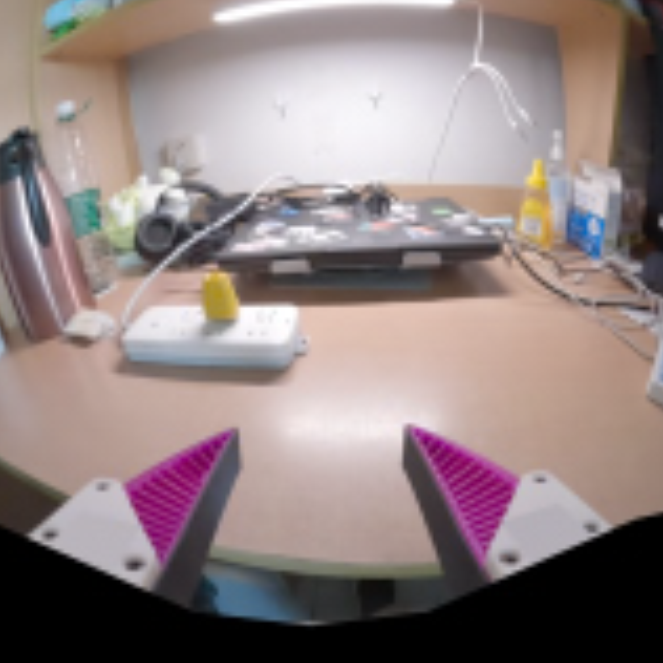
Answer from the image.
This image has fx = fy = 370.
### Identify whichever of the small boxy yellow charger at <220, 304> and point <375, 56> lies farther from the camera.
Point <375, 56> is the more distant one.

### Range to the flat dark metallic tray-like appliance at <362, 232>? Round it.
That's 46 cm.

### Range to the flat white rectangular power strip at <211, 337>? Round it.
Around 33 cm.

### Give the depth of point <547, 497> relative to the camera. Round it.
About 9 cm from the camera.

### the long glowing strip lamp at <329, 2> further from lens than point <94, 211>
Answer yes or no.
no

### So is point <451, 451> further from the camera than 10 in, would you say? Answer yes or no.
no

